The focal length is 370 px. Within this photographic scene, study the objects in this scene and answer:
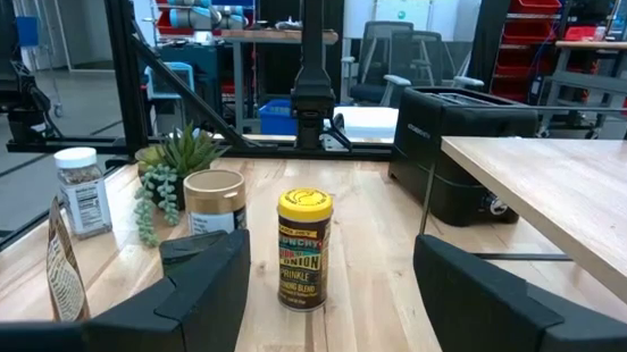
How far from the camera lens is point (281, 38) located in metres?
2.379

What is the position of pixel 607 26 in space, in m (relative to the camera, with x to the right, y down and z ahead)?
(2.783, -1.415, 3.611)

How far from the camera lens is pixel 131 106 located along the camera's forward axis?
28.43 inches

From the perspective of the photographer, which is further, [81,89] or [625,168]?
[81,89]

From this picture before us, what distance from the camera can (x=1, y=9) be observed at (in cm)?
68.2

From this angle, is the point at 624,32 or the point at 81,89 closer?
the point at 624,32

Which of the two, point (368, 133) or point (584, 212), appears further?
point (368, 133)

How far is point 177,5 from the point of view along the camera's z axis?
2383mm

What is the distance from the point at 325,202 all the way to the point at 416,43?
3.642 metres

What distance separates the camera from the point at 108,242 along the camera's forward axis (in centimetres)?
44.3

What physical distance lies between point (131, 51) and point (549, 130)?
460.3cm

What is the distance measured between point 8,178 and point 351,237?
9.641 feet

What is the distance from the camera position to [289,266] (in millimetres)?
334

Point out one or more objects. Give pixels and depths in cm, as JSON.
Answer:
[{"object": "yellow-lidded jar", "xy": [304, 249], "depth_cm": 32.3}]

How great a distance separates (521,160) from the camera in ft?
1.052

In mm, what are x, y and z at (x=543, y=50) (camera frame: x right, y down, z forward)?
(2386, -1301, 3920)

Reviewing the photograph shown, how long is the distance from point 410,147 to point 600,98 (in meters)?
4.172

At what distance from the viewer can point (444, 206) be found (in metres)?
0.515
